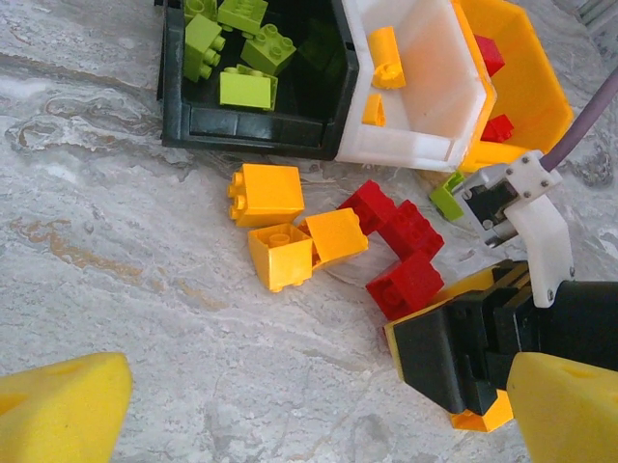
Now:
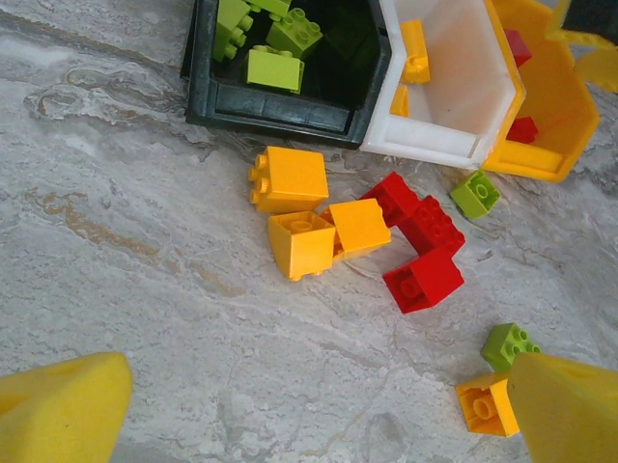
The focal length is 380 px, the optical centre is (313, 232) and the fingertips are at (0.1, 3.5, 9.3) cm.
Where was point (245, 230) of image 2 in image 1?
[226, 245]
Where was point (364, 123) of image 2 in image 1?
[337, 135]
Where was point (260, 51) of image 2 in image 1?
[230, 73]
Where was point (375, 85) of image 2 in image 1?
[345, 98]
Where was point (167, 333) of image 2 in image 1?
[153, 350]
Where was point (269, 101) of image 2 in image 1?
[242, 120]
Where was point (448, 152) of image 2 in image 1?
[423, 157]
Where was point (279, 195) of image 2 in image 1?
[256, 211]
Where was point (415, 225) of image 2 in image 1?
[394, 230]
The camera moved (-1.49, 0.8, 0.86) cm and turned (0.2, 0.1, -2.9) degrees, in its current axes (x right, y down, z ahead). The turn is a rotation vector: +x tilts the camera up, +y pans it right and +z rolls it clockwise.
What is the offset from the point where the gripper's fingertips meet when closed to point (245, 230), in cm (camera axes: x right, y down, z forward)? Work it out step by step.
Same point in image 1: (226, 245)
Lens distortion: small
Corrected for the turn = (226, 245) rotated by (-0.2, -0.1, 2.9) degrees = (225, 242)
Shift in x = 225 − 245 = -20 px
Pixels from centre = 225 − 313 = -88 px
Depth = (focal length × move right − pixels from centre × move ahead) ÷ shift = (380 × (-1.49) − (-88) × 0.86) ÷ (-20) = (-566.2 − (-75.68)) ÷ (-20) = -490.52 ÷ (-20) = 24.5 cm
Right of the camera = (x − centre x) × depth ÷ focal length = (245 − 313) × 24.5 ÷ 380 = -4.4 cm
Down from the camera = (y − centre y) × depth ÷ focal length = (230 − 232) × 24.5 ÷ 380 = -0.1 cm
Offset = (right, down, depth) − fingertips = (-4.4, -0.1, 24.5) − (0.1, 3.5, 9.3) = (-4.5, -3.6, 15.2) cm
Between the fingers? no
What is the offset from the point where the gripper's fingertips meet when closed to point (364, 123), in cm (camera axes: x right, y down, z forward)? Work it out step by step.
Same point in image 1: (337, 135)
Lens distortion: small
Corrected for the turn = (337, 135) rotated by (-0.2, -0.1, 2.9) degrees = (341, 138)
Shift in x = 341 − 364 = -23 px
Pixels from centre = 341 − 313 = 28 px
Depth = (focal length × move right − pixels from centre × move ahead) ÷ shift = (380 × (-1.49) − 28 × 0.86) ÷ (-23) = (-566.2 − 24.08) ÷ (-23) = -590.28 ÷ (-23) = 25.7 cm
Right of the camera = (x − centre x) × depth ÷ focal length = (364 − 313) × 25.7 ÷ 380 = 3.4 cm
Down from the camera = (y − centre y) × depth ÷ focal length = (123 − 232) × 25.7 ÷ 380 = -7.4 cm
Offset = (right, down, depth) − fingertips = (3.4, -7.4, 25.7) − (0.1, 3.5, 9.3) = (3.3, -10.9, 16.4) cm
Between the fingers? no
